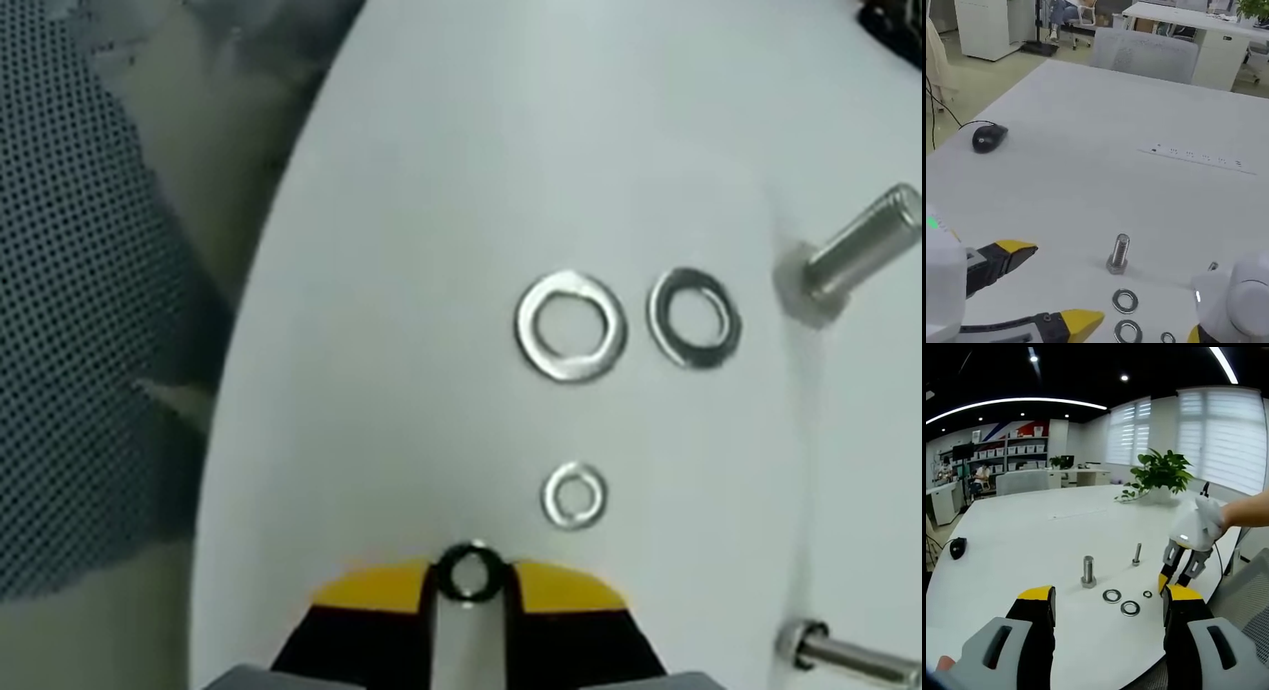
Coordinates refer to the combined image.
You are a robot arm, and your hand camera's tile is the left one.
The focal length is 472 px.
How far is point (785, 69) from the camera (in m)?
0.189
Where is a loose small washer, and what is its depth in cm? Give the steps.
Position in the image: (574, 491)
Edge pixels: (549, 522), (598, 473)
Apparent size = sqrt((598 - 549)^2 + (522 - 473)^2) = 69 px
Real size: about 2.0 cm
Depth = focal length * real size / apparent size = 472 * 2.0 / 69 = 13.7 cm
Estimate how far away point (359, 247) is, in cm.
15.3
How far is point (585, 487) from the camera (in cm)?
12.8
